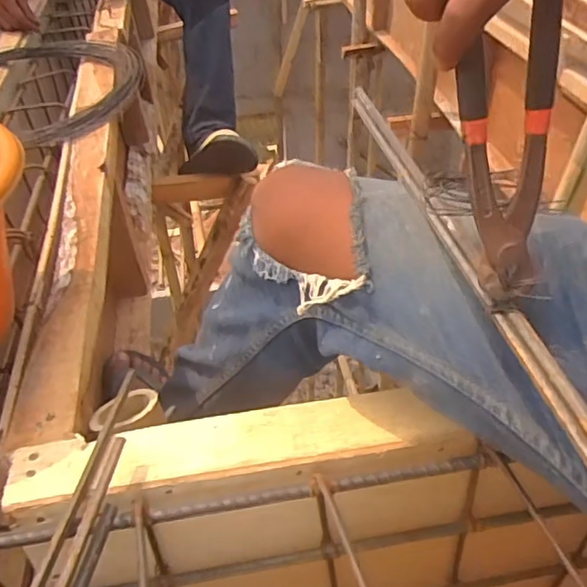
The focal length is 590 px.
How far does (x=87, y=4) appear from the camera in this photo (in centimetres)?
132.2

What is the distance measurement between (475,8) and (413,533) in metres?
0.441

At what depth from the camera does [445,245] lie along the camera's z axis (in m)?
0.404

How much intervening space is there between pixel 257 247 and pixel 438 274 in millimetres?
154

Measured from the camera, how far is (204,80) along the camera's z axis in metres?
1.380

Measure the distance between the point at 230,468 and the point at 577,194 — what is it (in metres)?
1.193

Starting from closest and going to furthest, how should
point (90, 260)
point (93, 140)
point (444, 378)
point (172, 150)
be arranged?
point (444, 378) < point (90, 260) < point (93, 140) < point (172, 150)

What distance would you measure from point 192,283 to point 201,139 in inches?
14.70

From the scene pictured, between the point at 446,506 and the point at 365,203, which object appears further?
the point at 446,506

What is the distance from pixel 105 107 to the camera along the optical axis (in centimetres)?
85.1

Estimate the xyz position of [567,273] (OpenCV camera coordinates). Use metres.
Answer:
(0.169, -0.013, 0.368)

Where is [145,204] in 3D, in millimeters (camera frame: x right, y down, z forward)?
(-291, -175, 1141)

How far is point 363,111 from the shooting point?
543 mm

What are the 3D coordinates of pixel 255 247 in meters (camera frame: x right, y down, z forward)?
(-0.031, -0.038, 0.486)

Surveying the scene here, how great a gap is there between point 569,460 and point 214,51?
4.153 ft

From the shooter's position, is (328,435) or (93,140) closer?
(328,435)

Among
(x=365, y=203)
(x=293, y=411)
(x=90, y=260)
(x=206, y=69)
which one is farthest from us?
(x=206, y=69)

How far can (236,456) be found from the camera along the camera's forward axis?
1.508 feet

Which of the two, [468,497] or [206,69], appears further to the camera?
[206,69]

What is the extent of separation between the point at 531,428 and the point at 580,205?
1.164 m

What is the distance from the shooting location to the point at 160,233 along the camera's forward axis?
94.61 inches

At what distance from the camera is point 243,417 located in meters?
0.482

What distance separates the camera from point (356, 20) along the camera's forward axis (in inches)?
103.28
